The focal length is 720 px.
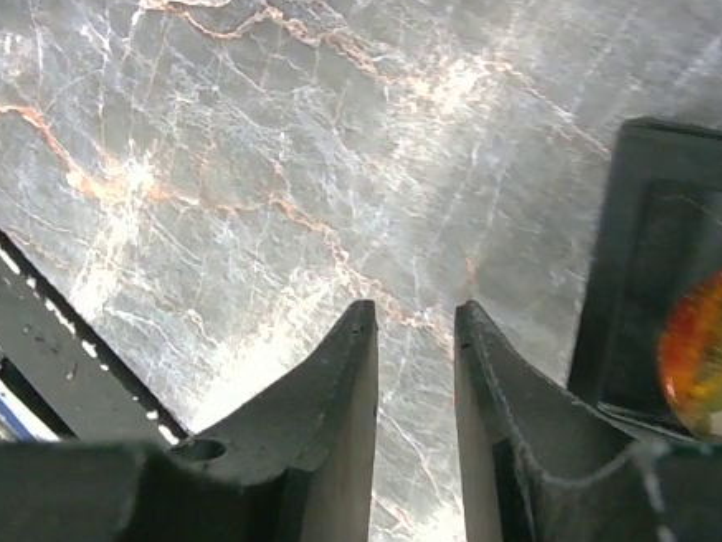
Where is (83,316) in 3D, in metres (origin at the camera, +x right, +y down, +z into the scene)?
(-0.093, 0.015, 0.251)

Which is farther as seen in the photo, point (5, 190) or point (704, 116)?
point (5, 190)

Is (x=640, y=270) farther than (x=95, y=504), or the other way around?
(x=640, y=270)

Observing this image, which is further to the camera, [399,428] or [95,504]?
[399,428]

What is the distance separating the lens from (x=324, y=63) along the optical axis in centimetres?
17.3

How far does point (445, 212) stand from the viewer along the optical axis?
16.9 centimetres

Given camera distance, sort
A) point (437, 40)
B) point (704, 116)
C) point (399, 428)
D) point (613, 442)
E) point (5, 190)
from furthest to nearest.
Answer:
point (5, 190) > point (399, 428) > point (437, 40) > point (704, 116) > point (613, 442)

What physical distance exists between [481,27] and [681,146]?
0.050 meters

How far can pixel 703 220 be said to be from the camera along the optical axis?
0.138 meters

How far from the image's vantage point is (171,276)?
0.223m

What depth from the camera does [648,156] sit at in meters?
0.134

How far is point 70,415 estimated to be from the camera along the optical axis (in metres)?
0.272

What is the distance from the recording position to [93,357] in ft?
0.836

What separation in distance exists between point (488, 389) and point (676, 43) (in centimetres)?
8.2

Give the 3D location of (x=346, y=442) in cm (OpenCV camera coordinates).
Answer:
(-0.2, 2.0, 8.7)

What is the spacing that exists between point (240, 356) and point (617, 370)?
112 mm

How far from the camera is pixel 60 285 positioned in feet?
0.828

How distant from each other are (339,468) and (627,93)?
3.89 inches

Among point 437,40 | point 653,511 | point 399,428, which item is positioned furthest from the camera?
point 399,428

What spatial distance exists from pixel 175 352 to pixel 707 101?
17.1cm

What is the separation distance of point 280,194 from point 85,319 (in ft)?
0.327

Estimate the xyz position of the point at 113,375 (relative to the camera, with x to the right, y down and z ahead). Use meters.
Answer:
(-0.083, 0.035, 0.252)

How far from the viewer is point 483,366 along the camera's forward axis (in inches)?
4.11
